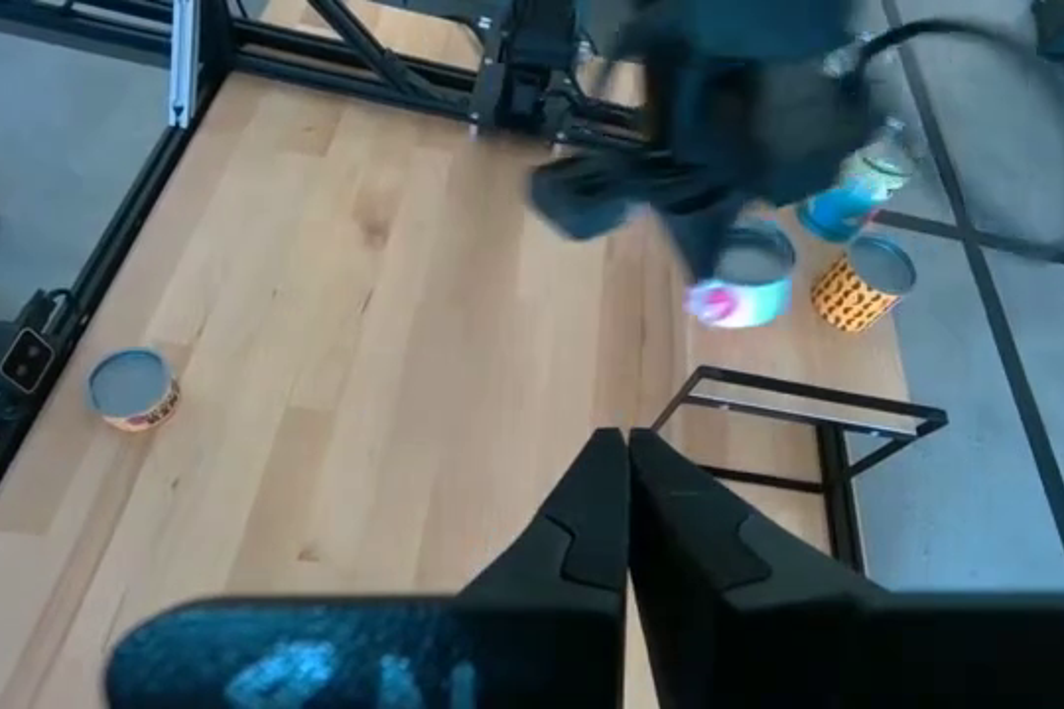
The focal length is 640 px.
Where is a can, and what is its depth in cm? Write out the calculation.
Position in the image: (867, 278)
Endpoints: (827, 320), (900, 248)
Span in the image = sqrt((900 - 827)**2 + (320 - 248)**2) = 103 px
Physical span ~ 8.4 cm
Distance from the camera = focal length * physical span / span in the image = 640 * 8.4 / 103 = 52.2 cm
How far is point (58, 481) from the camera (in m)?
0.507
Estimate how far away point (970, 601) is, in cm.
3.5
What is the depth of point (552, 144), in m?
0.803
